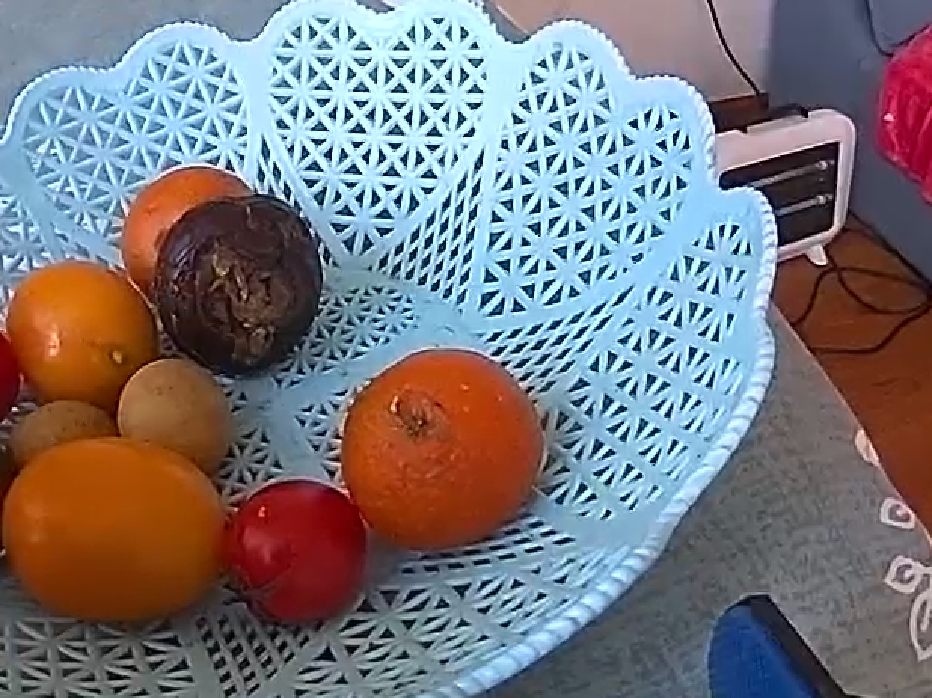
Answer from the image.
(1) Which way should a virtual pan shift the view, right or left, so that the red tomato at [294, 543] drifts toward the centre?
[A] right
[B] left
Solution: B
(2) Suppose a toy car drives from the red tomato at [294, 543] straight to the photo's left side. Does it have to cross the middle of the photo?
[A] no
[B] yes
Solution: A
